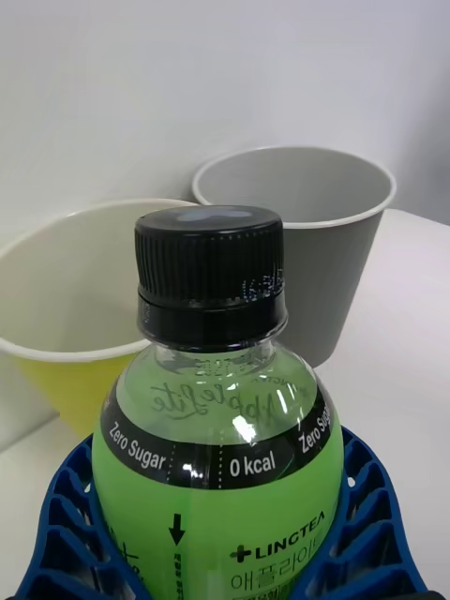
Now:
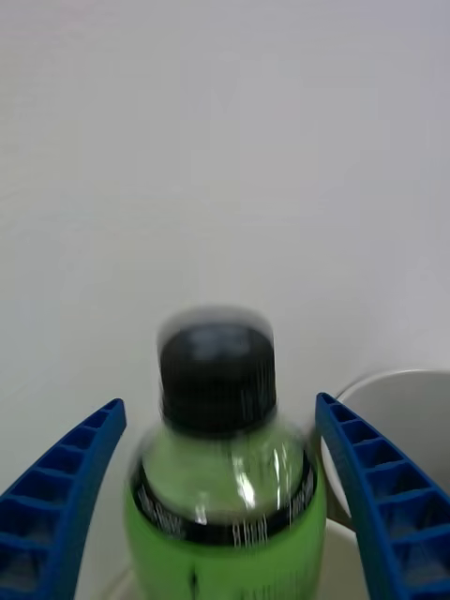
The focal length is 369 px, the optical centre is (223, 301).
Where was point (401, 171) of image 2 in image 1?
out of view
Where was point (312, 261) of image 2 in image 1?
[183, 8]
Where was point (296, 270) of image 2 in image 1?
[168, 12]
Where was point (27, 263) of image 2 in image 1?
out of view
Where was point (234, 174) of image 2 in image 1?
out of view
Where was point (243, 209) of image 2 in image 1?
out of view
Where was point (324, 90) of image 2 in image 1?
out of view
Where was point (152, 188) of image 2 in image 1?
out of view
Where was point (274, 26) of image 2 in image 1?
out of view
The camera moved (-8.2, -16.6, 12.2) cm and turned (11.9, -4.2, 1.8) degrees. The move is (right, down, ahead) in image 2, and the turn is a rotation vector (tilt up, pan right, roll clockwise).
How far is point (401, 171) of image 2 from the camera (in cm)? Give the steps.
Match in image 1: out of view, so can't triangulate
Depth by eye ~ 30.9 cm
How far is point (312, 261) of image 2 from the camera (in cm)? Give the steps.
Match in image 1: (183, 8)
Lens distortion: small
With the camera's turn undone = (183, 8) rotated by (-11.9, 4.2, -1.8) degrees = (207, 119)
Parallax in y = 119 - 261 = -142 px
Pixels from centre = 119 - 301 = -182 px
Depth = (focal length * move down - pixels from centre * move ahead) / parallax = (369 * (-16.6) - (-182) * 12.2) / (-142) = (-6125.4 - (-2220.4)) / (-142) = -3905 / (-142) = 27.5 cm
